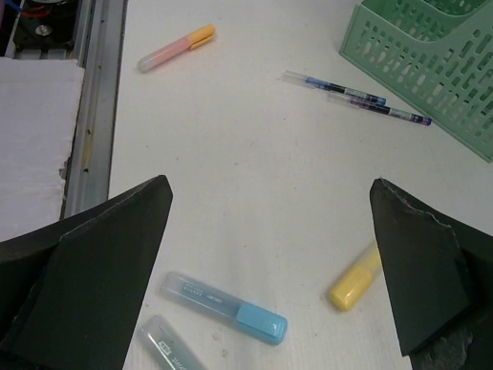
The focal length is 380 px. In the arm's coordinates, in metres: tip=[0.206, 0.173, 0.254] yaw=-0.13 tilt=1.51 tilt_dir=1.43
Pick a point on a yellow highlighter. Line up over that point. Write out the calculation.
Yellow highlighter: at (350, 288)
Where the gripper would land: (235, 310)
Gap right in the picture ≈ 0.105 m
Gap up in the picture ≈ 0.023 m
Picture right, in the arm's axes = (cos(yaw), sin(yaw)) = (cos(-0.13), sin(-0.13)) = (0.992, -0.130)
Picture up, in the arm's axes = (-sin(yaw), cos(yaw)) = (0.130, 0.992)
Move = gap right * picture right + gap up * picture up = 0.105 * (0.992, -0.130) + 0.023 * (0.130, 0.992) = (0.107, 0.009) m
Target = tip + move = (0.206, 0.173) + (0.107, 0.009) = (0.313, 0.182) m
Length of the move = sqrt(0.107^2 + 0.009^2) = 0.107 m
Lined up before moving (within 0.02 m)? 0.107 >= 0.02, so no
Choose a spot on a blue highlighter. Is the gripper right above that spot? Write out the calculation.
Blue highlighter: at (248, 317)
Where the gripper would land: (235, 310)
Gap right in the picture ≈ 0.012 m
Gap up in the picture ≈ -0.007 m
Picture right, in the arm's axes = (cos(yaw), sin(yaw)) = (cos(-0.13), sin(-0.13)) = (0.992, -0.130)
Picture up, in the arm's axes = (-sin(yaw), cos(yaw)) = (0.130, 0.992)
Move = gap right * picture right + gap up * picture up = 0.012 * (0.992, -0.130) + (-0.007) * (0.130, 0.992) = (0.011, -0.009) m
Target = tip + move = (0.206, 0.173) + (0.011, -0.009) = (0.217, 0.164) m
Length of the move = sqrt(0.011^2 + (-0.009)^2) = 0.014 m
Lined up (within 0.02 m)? 0.014 < 0.02, so yes
